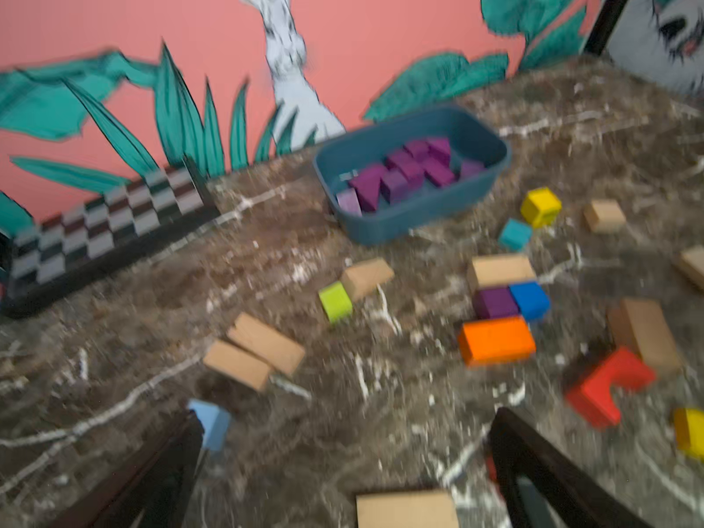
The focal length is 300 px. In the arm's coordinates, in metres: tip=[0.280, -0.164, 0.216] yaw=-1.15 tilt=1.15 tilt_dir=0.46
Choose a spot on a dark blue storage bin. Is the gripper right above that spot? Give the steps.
Dark blue storage bin: pixel (413, 216)
Spot straight below the gripper: (368, 479)
Gap right in the image ≈ 0.071 m
Gap up in the image ≈ 0.247 m
Image right, in the arm's axes = (cos(yaw), sin(yaw)) = (cos(-1.15), sin(-1.15)) = (0.408, -0.913)
Image up, in the arm's axes = (-sin(yaw), cos(yaw)) = (0.913, 0.408)
Move = gap right × image right + gap up × image up = 0.071 × (0.408, -0.913) + 0.247 × (0.913, 0.408) = (0.254, 0.036) m
Goal = tip + move = (0.280, -0.164) + (0.254, 0.036) = (0.534, -0.128) m
Distance to move = √(0.254² + 0.036²) = 0.257 m
Lined up (within 0.02 m)? 0.257 ≥ 0.02, so no
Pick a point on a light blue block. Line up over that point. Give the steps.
Light blue block: pixel (212, 425)
Spot straight below the gripper: (368, 479)
Gap right in the image ≈ -0.135 m
Gap up in the image ≈ 0.035 m
Image right, in the arm's axes = (cos(yaw), sin(yaw)) = (cos(-1.15), sin(-1.15)) = (0.408, -0.913)
Image up, in the arm's axes = (-sin(yaw), cos(yaw)) = (0.913, 0.408)
Move = gap right × image right + gap up × image up = -0.135 × (0.408, -0.913) + 0.035 × (0.913, 0.408) = (-0.023, 0.138) m
Goal = tip + move = (0.280, -0.164) + (-0.023, 0.138) = (0.257, -0.026) m
Distance to move = √((-0.023)² + 0.138²) = 0.140 m
Lined up already (within 0.02 m)? 0.140 ≥ 0.02, so no
